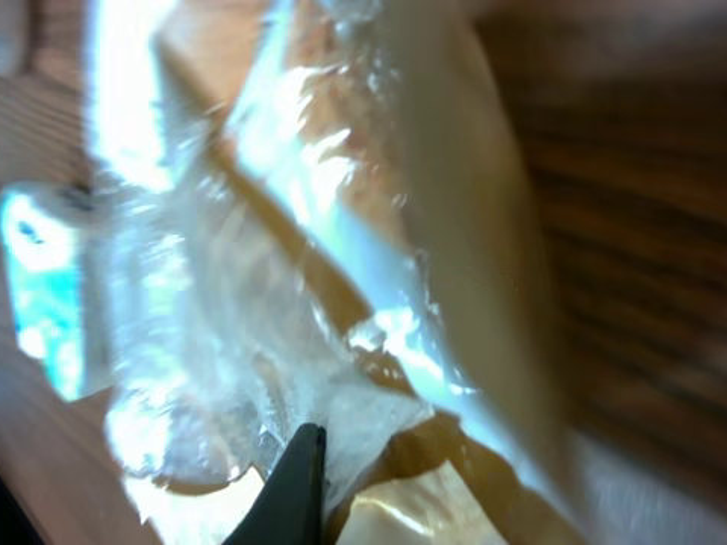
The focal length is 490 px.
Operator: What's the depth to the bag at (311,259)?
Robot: It's 4.7 in away.
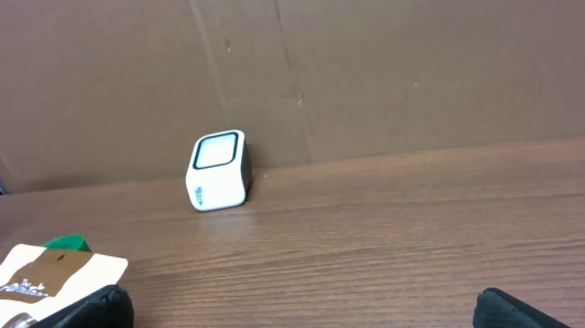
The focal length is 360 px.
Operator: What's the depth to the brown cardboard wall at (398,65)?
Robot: It's 21.8 in away.
